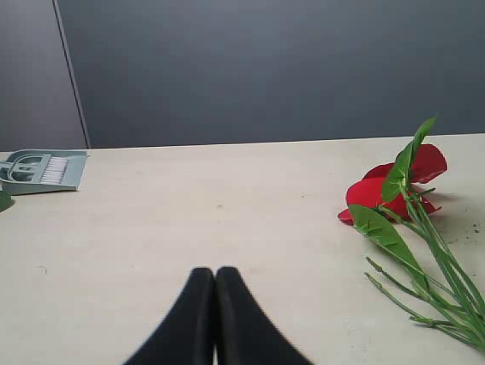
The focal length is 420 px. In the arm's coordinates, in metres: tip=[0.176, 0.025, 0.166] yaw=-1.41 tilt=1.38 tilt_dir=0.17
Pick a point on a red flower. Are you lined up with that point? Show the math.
Red flower: at (428, 165)
Spot straight below the gripper: below the picture
Error right in the picture: about 0.236 m
Error up in the picture: about 0.333 m
Picture right, in the arm's axes = (cos(yaw), sin(yaw)) = (cos(-1.41), sin(-1.41)) = (0.160, -0.987)
Picture up, in the arm's axes = (-sin(yaw), cos(yaw)) = (0.987, 0.160)
Move = error right * picture right + error up * picture up = 0.236 * (0.160, -0.987) + 0.333 * (0.987, 0.160) = (0.366, -0.180) m
Goal = tip + move = (0.176, 0.025) + (0.366, -0.180) = (0.542, -0.155) m
Length of the move = sqrt(0.366^2 + (-0.180)^2) = 0.408 m
Lined up (within 0.02 m)? 0.408 >= 0.02, so no
